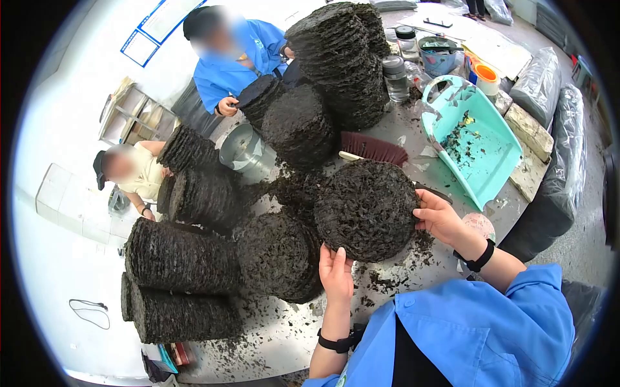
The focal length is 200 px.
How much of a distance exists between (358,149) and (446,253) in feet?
1.23

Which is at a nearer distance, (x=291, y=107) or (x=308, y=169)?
(x=291, y=107)

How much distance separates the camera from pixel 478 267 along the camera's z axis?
272mm

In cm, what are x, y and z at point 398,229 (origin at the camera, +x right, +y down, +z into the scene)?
(15.6, 5.5, 35.5)

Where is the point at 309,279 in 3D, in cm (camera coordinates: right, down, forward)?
(-1.6, 18.3, 43.2)

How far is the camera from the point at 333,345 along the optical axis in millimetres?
325

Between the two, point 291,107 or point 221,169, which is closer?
point 291,107

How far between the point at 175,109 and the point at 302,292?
3122 mm

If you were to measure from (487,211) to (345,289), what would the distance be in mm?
419

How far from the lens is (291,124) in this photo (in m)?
0.50

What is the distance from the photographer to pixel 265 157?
806 mm

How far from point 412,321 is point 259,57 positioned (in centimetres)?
111.3

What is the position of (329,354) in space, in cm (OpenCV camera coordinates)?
(2.6, 31.7, 31.9)

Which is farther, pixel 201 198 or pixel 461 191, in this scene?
pixel 201 198

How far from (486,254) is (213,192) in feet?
2.70

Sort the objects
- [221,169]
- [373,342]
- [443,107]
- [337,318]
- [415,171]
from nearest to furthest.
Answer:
[373,342]
[337,318]
[443,107]
[415,171]
[221,169]

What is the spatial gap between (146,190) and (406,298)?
1.43 metres

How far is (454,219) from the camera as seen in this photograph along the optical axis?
287 millimetres

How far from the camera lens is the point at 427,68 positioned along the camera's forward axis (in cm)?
53.4

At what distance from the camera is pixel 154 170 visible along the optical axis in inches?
35.87

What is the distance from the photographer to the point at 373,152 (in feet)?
1.74

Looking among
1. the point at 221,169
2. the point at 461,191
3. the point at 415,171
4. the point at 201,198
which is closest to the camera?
the point at 461,191

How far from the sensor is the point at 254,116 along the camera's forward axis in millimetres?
724
